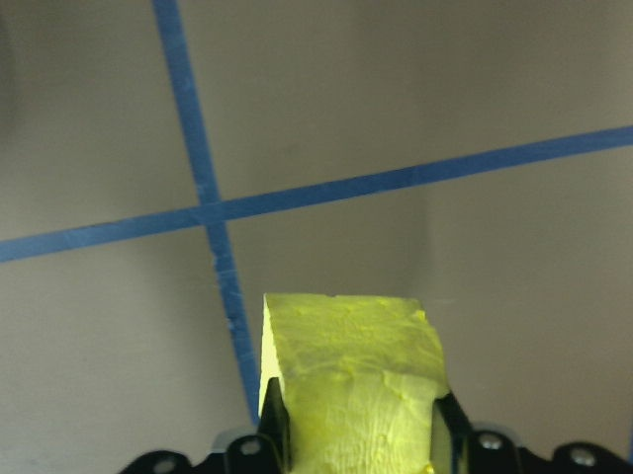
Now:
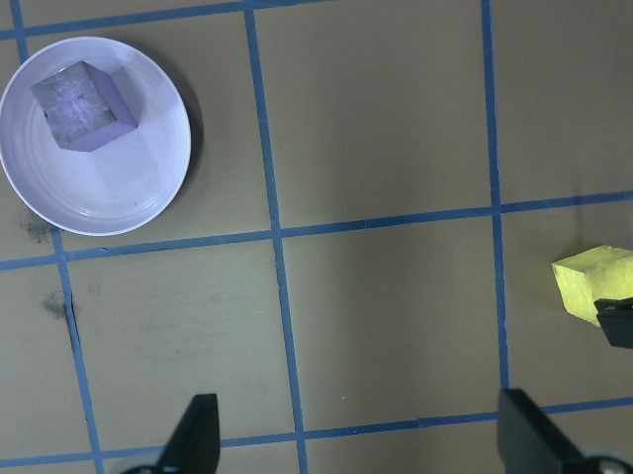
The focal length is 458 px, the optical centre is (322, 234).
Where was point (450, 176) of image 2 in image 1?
[602, 52]
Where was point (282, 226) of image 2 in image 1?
[225, 194]
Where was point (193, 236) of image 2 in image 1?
[12, 234]
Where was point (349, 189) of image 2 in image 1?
[378, 94]
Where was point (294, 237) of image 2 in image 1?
[255, 216]
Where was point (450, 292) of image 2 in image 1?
[574, 295]
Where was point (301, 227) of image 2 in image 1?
[270, 193]
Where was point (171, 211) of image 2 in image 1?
out of view
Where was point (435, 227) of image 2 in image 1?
[560, 171]
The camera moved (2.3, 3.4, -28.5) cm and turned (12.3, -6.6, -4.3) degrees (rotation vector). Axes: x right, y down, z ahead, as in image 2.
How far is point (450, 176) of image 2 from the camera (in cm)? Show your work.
Same point in image 1: (602, 52)
Lens distortion: small
Without the rotation = (602, 52) rotated by (-12.3, 6.6, 4.3) degrees = (671, 172)
Disparity in x = 671 - 450 = 221 px
Pixels from centre = 671 - 322 = 349 px
Depth = (focal length · move right - pixels from centre · move ahead) / disparity = (458 · 2.3 - 349 · (-28.5)) / 221 = (1053.4 - (-9946.5)) / 221 = 10999.9 / 221 = 49.8 cm
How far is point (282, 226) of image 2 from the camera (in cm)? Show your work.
Same point in image 1: (225, 194)
Lens distortion: small
Without the rotation = (225, 194) rotated by (-12.3, 6.6, 4.3) degrees = (279, 287)
Disparity in y = 287 - 226 = 61 px
Pixels from centre = 287 - 234 = 53 px
Depth = (focal length · move down - pixels from centre · move ahead) / disparity = (458 · 3.4 - 53 · (-28.5)) / 61 = (1557.2 - (-1510.5)) / 61 = 3067.7 / 61 = 50.3 cm
